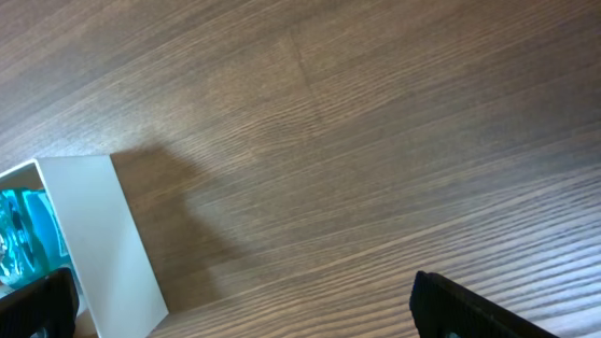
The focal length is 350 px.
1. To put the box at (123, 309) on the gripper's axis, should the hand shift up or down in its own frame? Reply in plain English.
In the tool frame, the vertical direction toward the box at (123, 309) is down.
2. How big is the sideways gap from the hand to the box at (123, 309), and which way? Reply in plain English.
Relative to the jaws, the side-to-side position of the box at (123, 309) is 11.7 centimeters to the left.
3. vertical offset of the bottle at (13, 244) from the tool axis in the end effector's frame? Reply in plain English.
In the gripper frame, the vertical correction needed to align with the bottle at (13, 244) is 9.2 centimeters down.
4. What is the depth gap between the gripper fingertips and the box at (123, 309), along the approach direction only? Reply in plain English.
Measured along the approach axis, the fingertips are short of the box at (123, 309) by 15.4 centimeters.
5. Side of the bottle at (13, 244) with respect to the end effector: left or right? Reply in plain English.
To grasp the bottle at (13, 244), the jaws have to slide left.
